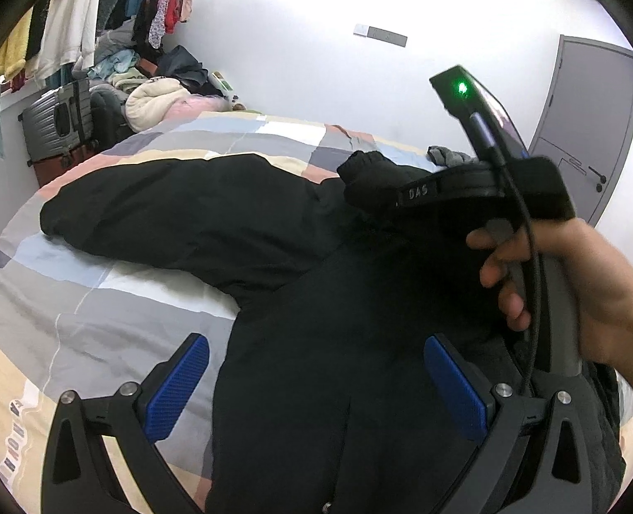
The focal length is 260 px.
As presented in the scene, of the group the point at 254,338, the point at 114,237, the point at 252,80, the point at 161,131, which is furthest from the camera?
the point at 252,80

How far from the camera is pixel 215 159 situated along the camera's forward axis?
0.282 m

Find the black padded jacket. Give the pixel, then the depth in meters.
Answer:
[339, 362], 0.177 meters

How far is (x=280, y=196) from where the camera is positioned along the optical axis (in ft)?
0.863

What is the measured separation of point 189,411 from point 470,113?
0.932ft

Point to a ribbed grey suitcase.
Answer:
(58,117)

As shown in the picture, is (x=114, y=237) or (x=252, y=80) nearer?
(x=114, y=237)

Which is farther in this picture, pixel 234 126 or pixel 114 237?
pixel 234 126

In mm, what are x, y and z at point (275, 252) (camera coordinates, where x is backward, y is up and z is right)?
(-232, 4, -38)

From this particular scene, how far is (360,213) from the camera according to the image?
12.58 inches

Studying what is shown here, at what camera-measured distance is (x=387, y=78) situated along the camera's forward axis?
132.8cm

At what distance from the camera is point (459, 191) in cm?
11.7

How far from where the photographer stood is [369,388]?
0.161m

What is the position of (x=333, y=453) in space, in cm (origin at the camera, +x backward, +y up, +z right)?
(-12.4, -12.3, 1.0)

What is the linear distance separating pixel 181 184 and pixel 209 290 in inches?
4.67

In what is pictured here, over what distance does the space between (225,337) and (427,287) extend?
0.649ft

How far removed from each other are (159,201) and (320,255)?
0.180 meters

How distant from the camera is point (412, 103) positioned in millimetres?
1417

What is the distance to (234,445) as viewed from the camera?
11.8cm
